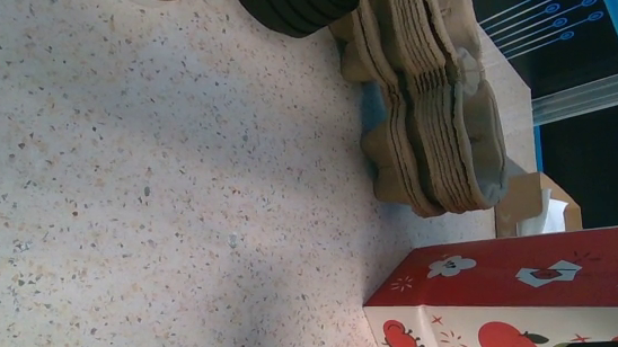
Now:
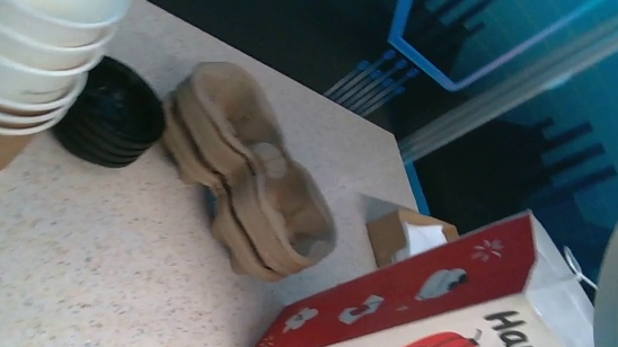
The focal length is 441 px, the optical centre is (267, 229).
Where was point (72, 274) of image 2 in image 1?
[228, 150]
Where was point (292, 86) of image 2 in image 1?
hidden
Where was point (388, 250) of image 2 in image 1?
[514, 216]
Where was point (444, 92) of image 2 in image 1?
[617, 49]
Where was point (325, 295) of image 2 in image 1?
[482, 247]
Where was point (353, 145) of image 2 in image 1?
[495, 89]
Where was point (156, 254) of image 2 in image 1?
[308, 152]
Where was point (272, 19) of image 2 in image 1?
out of view
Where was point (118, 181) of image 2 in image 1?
[283, 56]
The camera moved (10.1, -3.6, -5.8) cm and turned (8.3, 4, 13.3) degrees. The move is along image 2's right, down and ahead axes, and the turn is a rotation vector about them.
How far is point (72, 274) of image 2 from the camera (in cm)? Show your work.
In image 1: (228, 150)
Lens distortion: small
Corrected for the turn = (228, 150) rotated by (-8.3, -4, -13.3) degrees = (188, 228)
Parallax in x = 188 − 72 = 116 px
Pixels from centre = 188 − 267 = -79 px
Depth = (focal length × move right − pixels from centre × move ahead) ÷ parallax = (441 × 10.1 − (-79) × (-5.8)) ÷ 116 = (4454.1 − 458.2) ÷ 116 = 3995.9 ÷ 116 = 34.4 cm
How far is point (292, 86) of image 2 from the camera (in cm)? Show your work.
In image 1: hidden, so can't triangulate
Estimated depth ≈ 70.3 cm
